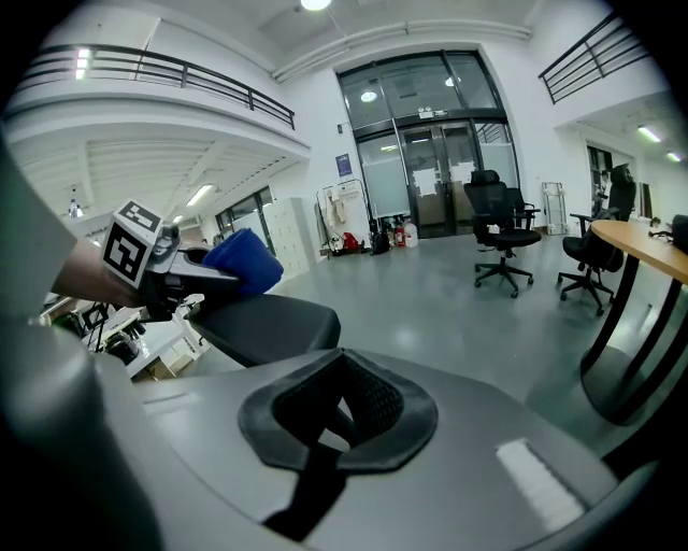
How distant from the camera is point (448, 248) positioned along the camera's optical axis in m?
2.454

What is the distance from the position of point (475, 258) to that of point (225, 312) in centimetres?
252.4

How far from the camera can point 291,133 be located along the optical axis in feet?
7.954

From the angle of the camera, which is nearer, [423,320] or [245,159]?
[423,320]

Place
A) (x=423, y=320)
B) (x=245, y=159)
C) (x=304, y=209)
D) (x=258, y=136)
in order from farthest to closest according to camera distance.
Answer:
(x=304, y=209) → (x=245, y=159) → (x=258, y=136) → (x=423, y=320)

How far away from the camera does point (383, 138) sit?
9.214ft

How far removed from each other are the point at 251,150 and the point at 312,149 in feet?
4.289

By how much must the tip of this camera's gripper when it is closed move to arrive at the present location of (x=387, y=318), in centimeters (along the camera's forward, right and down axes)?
(118.9, 36.7, 36.1)

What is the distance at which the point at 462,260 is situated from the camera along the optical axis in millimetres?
1877

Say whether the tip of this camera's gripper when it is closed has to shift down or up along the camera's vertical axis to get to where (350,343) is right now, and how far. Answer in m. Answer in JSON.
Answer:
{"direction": "down", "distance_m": 0.510}

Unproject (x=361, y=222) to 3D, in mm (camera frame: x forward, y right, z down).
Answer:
(3220, 354, -944)

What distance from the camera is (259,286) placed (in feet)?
0.743

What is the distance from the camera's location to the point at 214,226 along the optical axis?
16.990ft

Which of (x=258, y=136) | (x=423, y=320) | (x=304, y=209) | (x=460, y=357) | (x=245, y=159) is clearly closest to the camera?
(x=460, y=357)

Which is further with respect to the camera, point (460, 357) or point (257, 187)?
point (257, 187)

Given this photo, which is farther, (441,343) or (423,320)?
(423,320)

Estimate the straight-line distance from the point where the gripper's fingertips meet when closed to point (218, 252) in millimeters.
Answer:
210

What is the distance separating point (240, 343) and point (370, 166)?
3825 mm

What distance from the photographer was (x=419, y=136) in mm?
2530

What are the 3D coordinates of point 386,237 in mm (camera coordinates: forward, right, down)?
(3014, 805, -597)

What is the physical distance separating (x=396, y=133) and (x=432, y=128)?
0.754 m

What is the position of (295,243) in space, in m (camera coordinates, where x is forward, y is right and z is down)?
(3.636, -1.142, -0.573)

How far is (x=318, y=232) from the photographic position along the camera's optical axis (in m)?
3.588

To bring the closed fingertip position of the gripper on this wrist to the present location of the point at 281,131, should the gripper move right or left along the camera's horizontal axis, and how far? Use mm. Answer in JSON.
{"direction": "left", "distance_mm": 1061}

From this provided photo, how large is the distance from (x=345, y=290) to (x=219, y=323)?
187.9 centimetres

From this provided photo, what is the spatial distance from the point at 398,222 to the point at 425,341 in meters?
2.926

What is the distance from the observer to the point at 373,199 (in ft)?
11.046
